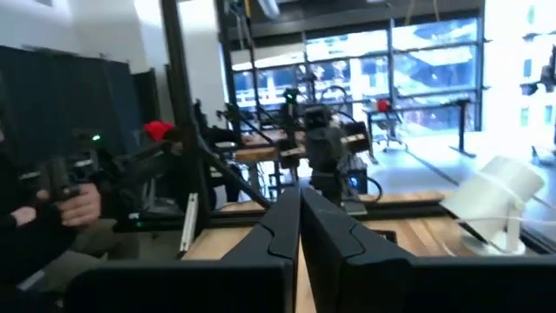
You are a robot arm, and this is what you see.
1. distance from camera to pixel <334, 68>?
4.02 m
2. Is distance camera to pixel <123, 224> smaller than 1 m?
Yes
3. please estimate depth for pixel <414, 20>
3.76 m
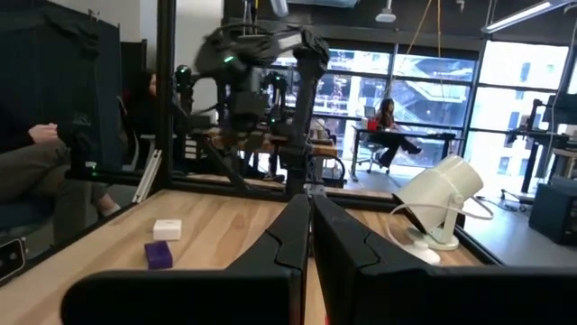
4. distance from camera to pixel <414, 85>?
4.01 m
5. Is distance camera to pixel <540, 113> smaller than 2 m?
No
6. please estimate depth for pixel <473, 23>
3.75 m
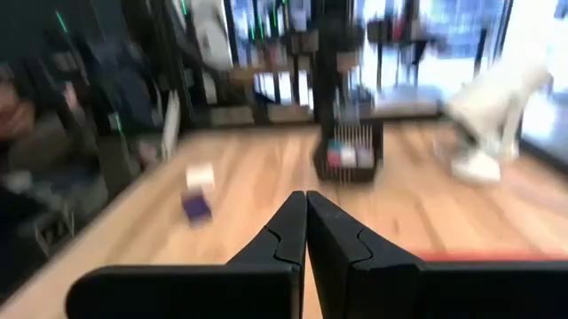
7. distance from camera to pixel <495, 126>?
0.48 m
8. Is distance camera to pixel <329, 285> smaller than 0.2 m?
Yes
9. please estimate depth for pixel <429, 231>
0.36 m
